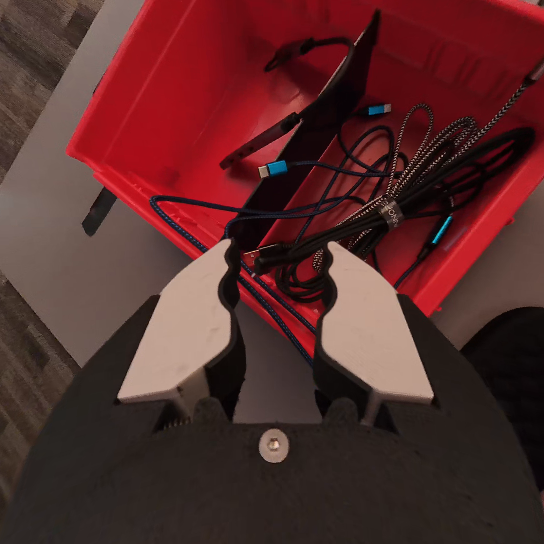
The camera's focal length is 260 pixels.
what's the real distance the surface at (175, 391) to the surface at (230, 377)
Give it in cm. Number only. 1.5
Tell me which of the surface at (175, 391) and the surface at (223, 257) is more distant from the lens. surface at (223, 257)
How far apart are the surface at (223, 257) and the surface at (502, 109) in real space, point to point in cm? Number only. 18.9
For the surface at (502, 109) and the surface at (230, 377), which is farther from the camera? surface at (502, 109)
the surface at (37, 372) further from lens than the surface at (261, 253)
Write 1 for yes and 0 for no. 1
